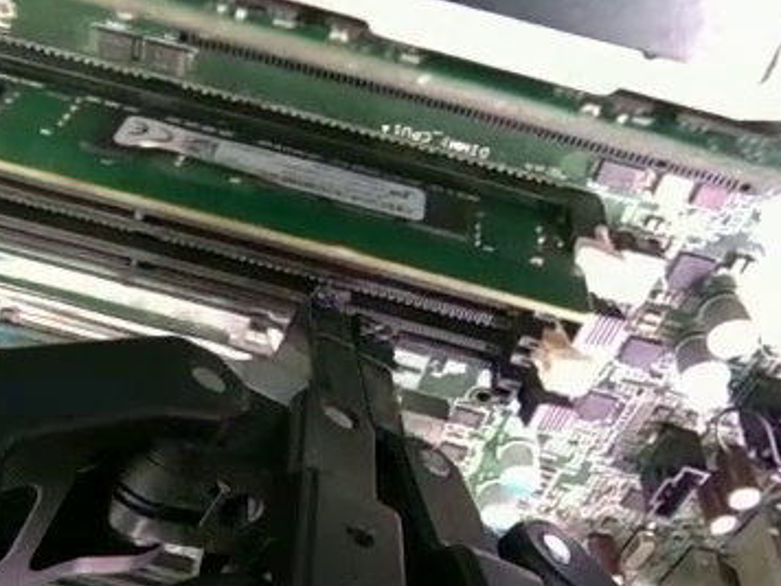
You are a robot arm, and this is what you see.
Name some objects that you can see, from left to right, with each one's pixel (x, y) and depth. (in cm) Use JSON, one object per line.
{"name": "cylindrical capacitor", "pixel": [499, 508], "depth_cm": 18.5}
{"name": "cylindrical capacitor", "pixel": [516, 457], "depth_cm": 17.9}
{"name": "cylindrical capacitor", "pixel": [604, 549], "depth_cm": 19.4}
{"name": "cylindrical capacitor", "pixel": [703, 378], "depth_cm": 15.4}
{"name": "cylindrical capacitor", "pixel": [711, 499], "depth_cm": 17.2}
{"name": "cylindrical capacitor", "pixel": [729, 330], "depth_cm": 14.7}
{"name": "cylindrical capacitor", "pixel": [736, 475], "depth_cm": 16.7}

